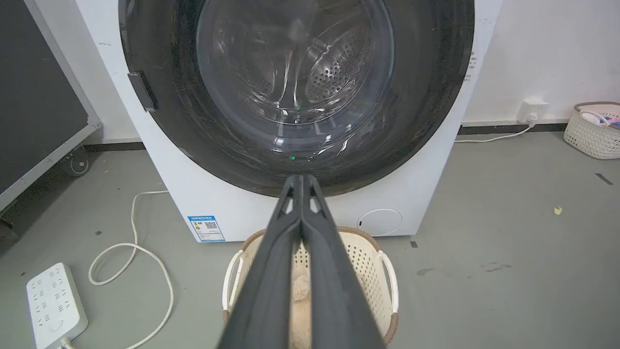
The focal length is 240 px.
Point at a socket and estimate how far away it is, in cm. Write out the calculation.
Position in the image: (534, 105)
Endpoints: (527, 122), (537, 98)
Size in pixels = √((537 - 527)² + (122 - 98)²) = 26 px
Real size ≈ 10.3 cm
Distance from the camera = focal length · real size / size in pixels = 240 · 10.3 / 26 = 95.1 cm
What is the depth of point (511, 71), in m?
0.884
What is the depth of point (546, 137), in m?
1.011
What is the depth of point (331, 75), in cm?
41.1
